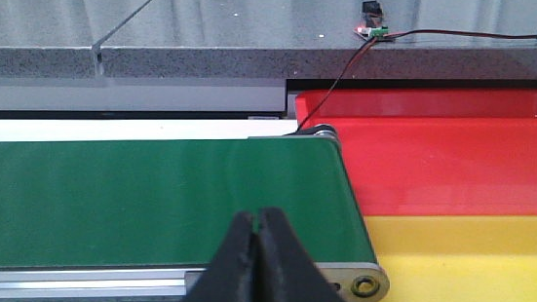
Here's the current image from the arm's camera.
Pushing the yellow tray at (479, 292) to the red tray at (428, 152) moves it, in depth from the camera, farther
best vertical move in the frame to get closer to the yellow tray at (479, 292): down
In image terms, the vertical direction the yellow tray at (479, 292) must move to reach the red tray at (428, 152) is up.
